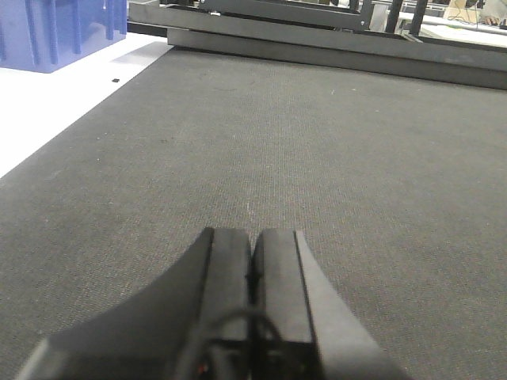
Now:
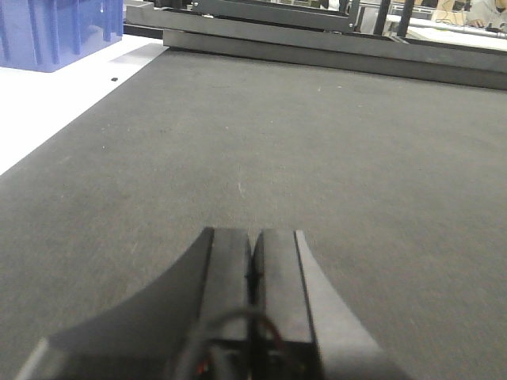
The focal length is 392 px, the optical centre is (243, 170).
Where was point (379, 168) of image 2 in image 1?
[403, 184]
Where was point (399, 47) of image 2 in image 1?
[416, 47]
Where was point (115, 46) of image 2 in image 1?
[117, 45]
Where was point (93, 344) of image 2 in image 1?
on the gripper
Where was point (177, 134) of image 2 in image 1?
[179, 145]
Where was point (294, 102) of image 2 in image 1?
[306, 107]
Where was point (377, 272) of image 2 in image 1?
[409, 320]
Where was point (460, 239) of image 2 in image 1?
[501, 274]
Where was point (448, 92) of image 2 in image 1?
[469, 95]
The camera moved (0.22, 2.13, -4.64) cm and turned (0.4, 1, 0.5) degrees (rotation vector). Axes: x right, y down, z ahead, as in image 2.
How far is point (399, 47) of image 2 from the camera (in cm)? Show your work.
Match in image 1: (416, 47)
Lens distortion: small
Without the rotation = (416, 47) rotated by (-0.4, -1, -0.5) degrees = (406, 49)
Parallax in x = 406 − 399 = 7 px, too small to triangulate
Depth ≈ 111.1 cm
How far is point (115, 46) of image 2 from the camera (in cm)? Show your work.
Match in image 1: (117, 45)
Lens distortion: small
Without the rotation = (117, 45) rotated by (-0.4, -1, -0.5) degrees = (109, 48)
Parallax in x = 109 − 115 = -6 px, too small to triangulate
Depth ≈ 113.1 cm
